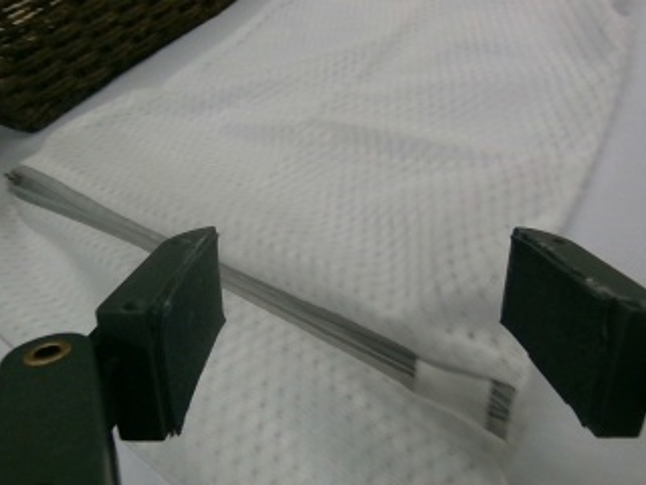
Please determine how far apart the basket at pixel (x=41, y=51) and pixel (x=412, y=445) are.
roughly 33.5 cm
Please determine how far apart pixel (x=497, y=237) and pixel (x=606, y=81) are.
roughly 12.4 cm
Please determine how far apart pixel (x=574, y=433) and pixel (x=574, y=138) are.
roughly 13.9 cm
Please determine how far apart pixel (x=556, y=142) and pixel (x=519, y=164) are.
roughly 2.4 cm
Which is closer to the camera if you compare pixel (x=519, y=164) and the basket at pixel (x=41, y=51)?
It looks like pixel (x=519, y=164) is nearer.
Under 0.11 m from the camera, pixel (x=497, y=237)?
no
